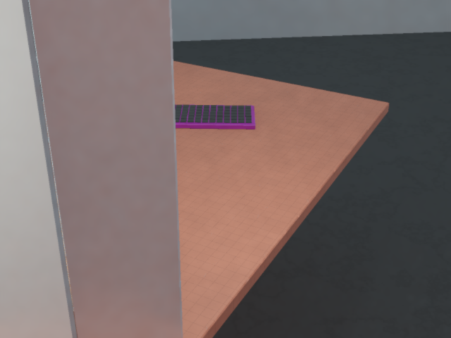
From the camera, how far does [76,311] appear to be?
0.89 meters

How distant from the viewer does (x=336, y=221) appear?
95.31 inches

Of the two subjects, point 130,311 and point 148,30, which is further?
point 130,311

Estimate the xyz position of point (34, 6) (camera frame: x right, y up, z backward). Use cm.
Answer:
(-20.7, 17.6, -67.8)

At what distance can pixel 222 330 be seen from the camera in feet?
6.22

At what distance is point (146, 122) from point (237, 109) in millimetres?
943

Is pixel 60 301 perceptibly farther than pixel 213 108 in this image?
No

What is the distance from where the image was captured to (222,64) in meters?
3.98

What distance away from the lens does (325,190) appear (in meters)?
1.41

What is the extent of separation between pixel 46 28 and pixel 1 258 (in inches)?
13.27

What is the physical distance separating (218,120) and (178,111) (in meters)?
0.12

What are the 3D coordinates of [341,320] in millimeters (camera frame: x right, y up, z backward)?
(359, -471, -1938)

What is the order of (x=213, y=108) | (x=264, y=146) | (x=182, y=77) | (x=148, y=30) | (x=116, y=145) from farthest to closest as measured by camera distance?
(x=182, y=77)
(x=213, y=108)
(x=264, y=146)
(x=116, y=145)
(x=148, y=30)

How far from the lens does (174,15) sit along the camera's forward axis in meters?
4.31

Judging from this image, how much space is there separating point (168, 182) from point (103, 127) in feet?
0.38

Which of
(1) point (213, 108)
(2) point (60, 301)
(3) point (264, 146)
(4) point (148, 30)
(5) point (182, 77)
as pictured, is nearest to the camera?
(4) point (148, 30)

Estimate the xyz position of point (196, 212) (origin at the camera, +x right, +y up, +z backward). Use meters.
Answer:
(-0.060, -0.089, -1.285)

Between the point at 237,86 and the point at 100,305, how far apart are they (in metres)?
1.12

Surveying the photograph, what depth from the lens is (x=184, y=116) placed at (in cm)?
166.1

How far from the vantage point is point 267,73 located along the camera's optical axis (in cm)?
384.2

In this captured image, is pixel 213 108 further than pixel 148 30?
Yes

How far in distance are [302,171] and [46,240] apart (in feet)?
2.45

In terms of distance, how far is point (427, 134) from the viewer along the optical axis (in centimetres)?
310.1
